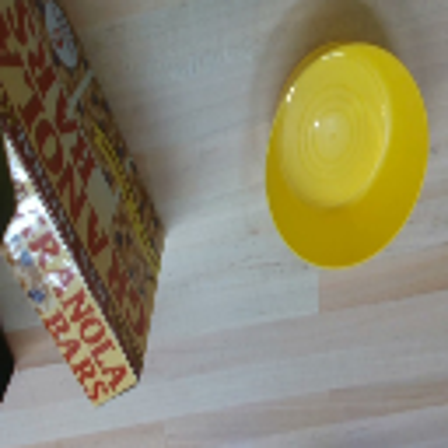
Give the depth of the granola bar box seen at column 106, row 229 relative to the camera.
A: 269 mm B: 148 mm C: 487 mm
Answer:
A
what is distance of the yellow bowl seen at column 348, row 162 to the camera
A: 335 mm B: 479 mm
Answer:
A
For a 70 mm opening, is the yellow bowl seen at column 348, row 162 narrow enough?
A: Yes B: No
Answer:
B
